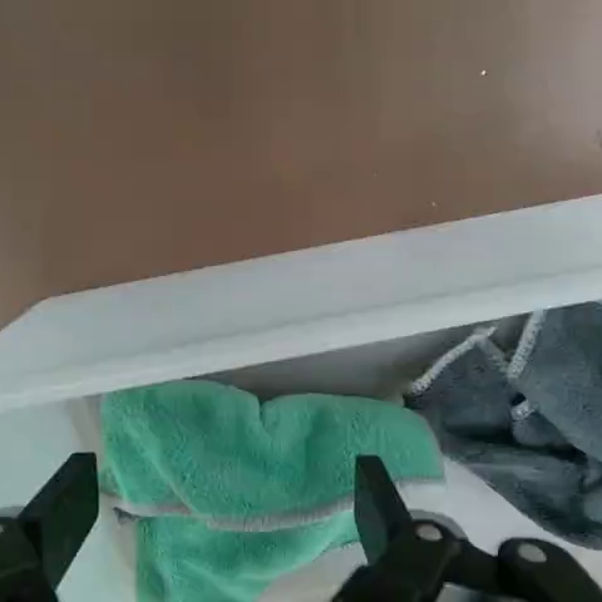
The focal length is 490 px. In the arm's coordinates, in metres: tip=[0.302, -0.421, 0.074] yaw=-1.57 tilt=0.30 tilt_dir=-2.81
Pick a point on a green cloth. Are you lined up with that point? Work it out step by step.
Green cloth: pixel (236, 482)
Going straight down, the gripper lands at: (224, 384)
Error right in the image ≈ 0.002 m
Error up in the image ≈ -0.029 m
Image right, in the arm's axes = (cos(yaw), sin(yaw)) = (cos(-1.57), sin(-1.57)) = (0.001, -1.000)
Image up, in the arm's axes = (-sin(yaw), cos(yaw)) = (1.000, 0.001)
Move = error right * image right + error up * image up = 0.002 * (0.001, -1.000) + (-0.029) * (1.000, 0.001) = (-0.029, -0.002) m
New position = tip + move = (0.302, -0.421) + (-0.029, -0.002) = (0.273, -0.423) m
Distance to move = sqrt((-0.029)^2 + (-0.002)^2) = 0.029 m
Lined up (within 0.02 m)? 0.029 >= 0.02, so no
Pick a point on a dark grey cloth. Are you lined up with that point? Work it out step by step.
Dark grey cloth: pixel (548, 419)
Going straight down, the gripper lands at: (224, 384)
Error right in the image ≈ 0.149 m
Error up in the image ≈ -0.031 m
Image right, in the arm's axes = (cos(yaw), sin(yaw)) = (cos(-1.57), sin(-1.57)) = (0.001, -1.000)
Image up, in the arm's axes = (-sin(yaw), cos(yaw)) = (1.000, 0.001)
Move = error right * image right + error up * image up = 0.149 * (0.001, -1.000) + (-0.031) * (1.000, 0.001) = (-0.031, -0.149) m
New position = tip + move = (0.302, -0.421) + (-0.031, -0.149) = (0.271, -0.570) m
Distance to move = sqrt((-0.031)^2 + (-0.149)^2) = 0.152 m
Lined up (within 0.02 m)? 0.152 >= 0.02, so no
